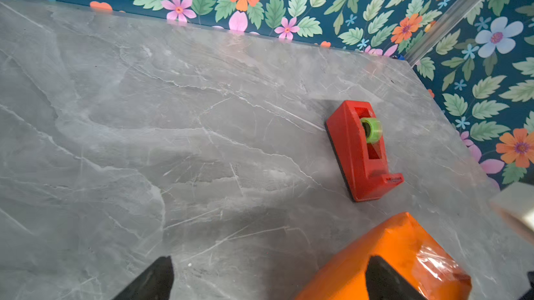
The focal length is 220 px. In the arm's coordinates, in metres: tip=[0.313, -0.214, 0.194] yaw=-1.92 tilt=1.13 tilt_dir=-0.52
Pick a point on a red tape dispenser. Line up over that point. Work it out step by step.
Red tape dispenser: pixel (354, 125)
Going straight down, the gripper lands at: (217, 292)
Gap right in the image: about 0.179 m
Gap up in the image: about 0.218 m
Image right, in the arm's axes = (cos(yaw), sin(yaw)) = (cos(-1.92), sin(-1.92)) = (-0.342, -0.940)
Image up, in the arm's axes = (-sin(yaw), cos(yaw)) = (0.940, -0.342)
Move = gap right * image right + gap up * image up = 0.179 * (-0.342, -0.940) + 0.218 * (0.940, -0.342) = (0.144, -0.243) m
New position = tip + move = (0.313, -0.214) + (0.144, -0.243) = (0.457, -0.457) m
Length of the move = sqrt(0.144^2 + (-0.243)^2) = 0.282 m
Lined up before moving (within 0.02 m)? 0.282 >= 0.02, so no
